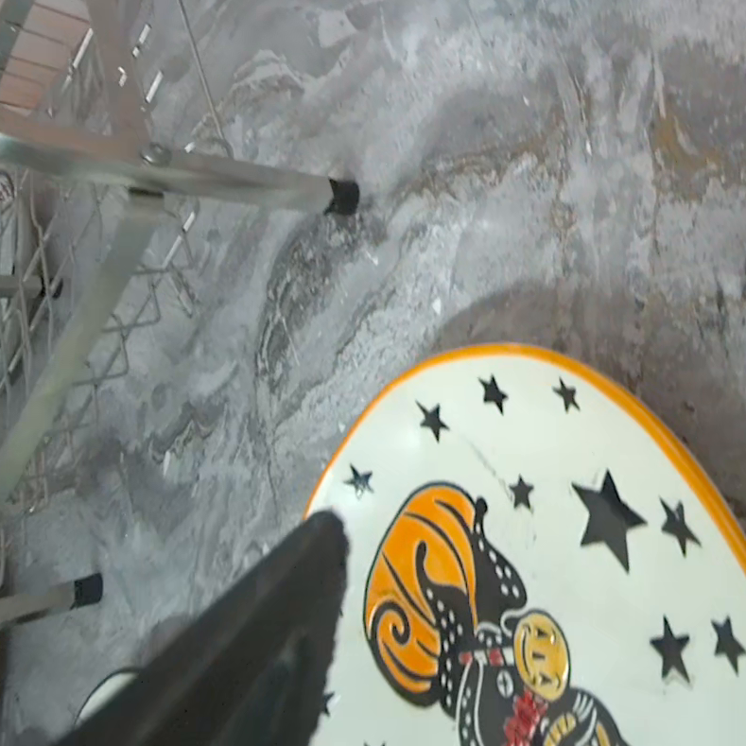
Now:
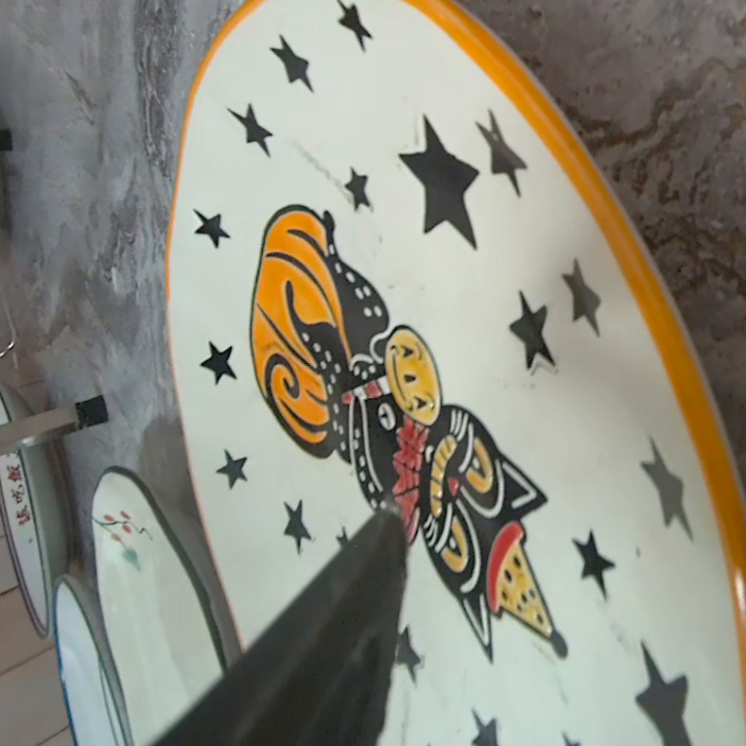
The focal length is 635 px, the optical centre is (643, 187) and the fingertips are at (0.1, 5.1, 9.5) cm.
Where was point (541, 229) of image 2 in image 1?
[698, 582]
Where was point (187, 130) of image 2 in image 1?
[372, 407]
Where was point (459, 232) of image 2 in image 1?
[614, 555]
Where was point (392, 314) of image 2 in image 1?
[531, 598]
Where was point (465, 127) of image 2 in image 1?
[647, 495]
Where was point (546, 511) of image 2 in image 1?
out of view
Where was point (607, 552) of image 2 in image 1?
out of view
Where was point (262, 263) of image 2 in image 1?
[397, 519]
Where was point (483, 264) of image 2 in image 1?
[633, 586]
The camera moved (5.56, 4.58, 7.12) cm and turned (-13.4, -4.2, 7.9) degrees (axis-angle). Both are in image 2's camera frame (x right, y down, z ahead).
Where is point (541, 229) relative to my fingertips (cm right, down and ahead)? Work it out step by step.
In image 1: (698, 582)
Lens distortion: small
With the camera's turn undone = (698, 582) rotated by (13.4, 4.2, -7.9) degrees = (776, 390)
Shift in x = 776 - 541 = 235 px
Pixels from centre = 776 - 643 = 133 px
Depth = (focal length × move right - pixels from centre × move ahead) / shift = (635 × 5.56 - 133 × 7.12) / 235 = (3530.6 - 946.96) / 235 = 2583.64 / 235 = 11.0 cm
Right of the camera = (x - centre x) × depth / focal length = (541 - 643) × 11.0 / 635 = -1.8 cm
Down from the camera = (y - centre y) × depth / focal length = (229 - 187) × 11.0 / 635 = 0.7 cm
From the fingertips = (right, down, depth) - fingertips = (-1.8, 0.7, 11.0) - (0.1, 5.1, 9.5) = (-1.9, -4.4, 1.5) cm
Is that point where the fingertips would close? no
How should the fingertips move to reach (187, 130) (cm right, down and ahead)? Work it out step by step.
In image 1: (372, 407)
Lens distortion: small
With the camera's turn undone = (372, 407) rotated by (13.4, 4.2, -7.9) degrees = (459, 276)
Shift in x = 459 - 187 = 272 px
Pixels from centre = 459 - 643 = -184 px
Depth = (focal length × move right - pixels from centre × move ahead) / shift = (635 × 5.56 - (-184) × 7.12) / 272 = (3530.6 - (-1310.08)) / 272 = 4840.68 / 272 = 17.8 cm
Right of the camera = (x - centre x) × depth / focal length = (187 - 643) × 17.8 / 635 = -12.8 cm
Down from the camera = (y - centre y) × depth / focal length = (130 - 187) × 17.8 / 635 = -1.6 cm
From the fingertips = (right, down, depth) - fingertips = (-12.8, -1.6, 17.8) - (0.1, 5.1, 9.5) = (-12.9, -6.7, 8.3) cm
Is that point where the fingertips would close? no
